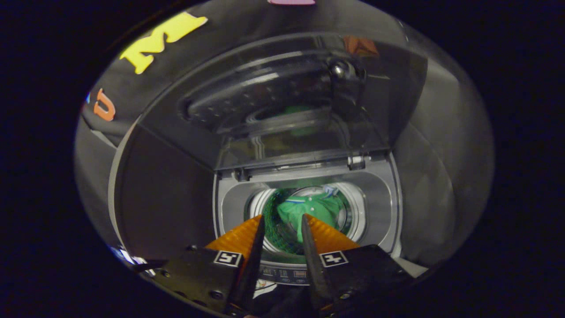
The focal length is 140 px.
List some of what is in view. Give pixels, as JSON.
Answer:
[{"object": "drum", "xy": [358, 216]}, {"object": "washing machine", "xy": [379, 207]}, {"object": "clear lid", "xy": [282, 101]}]

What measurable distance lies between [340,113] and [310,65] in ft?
0.240

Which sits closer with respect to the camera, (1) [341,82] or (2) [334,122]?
(1) [341,82]

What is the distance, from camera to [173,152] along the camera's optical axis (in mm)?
233

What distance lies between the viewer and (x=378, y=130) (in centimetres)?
16.8

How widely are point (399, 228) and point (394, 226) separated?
11 millimetres

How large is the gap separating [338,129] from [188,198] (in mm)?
322

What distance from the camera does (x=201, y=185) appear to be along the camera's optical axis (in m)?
0.299

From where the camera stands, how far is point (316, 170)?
0.253m

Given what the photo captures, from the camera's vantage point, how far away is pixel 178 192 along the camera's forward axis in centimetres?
23.4

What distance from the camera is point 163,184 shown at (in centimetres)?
20.1

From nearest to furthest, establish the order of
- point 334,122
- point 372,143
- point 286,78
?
point 286,78 → point 334,122 → point 372,143

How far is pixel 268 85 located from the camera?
0.114m

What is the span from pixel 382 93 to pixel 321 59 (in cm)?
8.0

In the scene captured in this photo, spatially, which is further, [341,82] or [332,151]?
[332,151]

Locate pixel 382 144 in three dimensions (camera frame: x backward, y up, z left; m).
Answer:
(-0.200, 0.038, -0.159)

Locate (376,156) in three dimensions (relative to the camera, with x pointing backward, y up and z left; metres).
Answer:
(-0.224, 0.017, -0.162)

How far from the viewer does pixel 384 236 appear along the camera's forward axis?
170mm
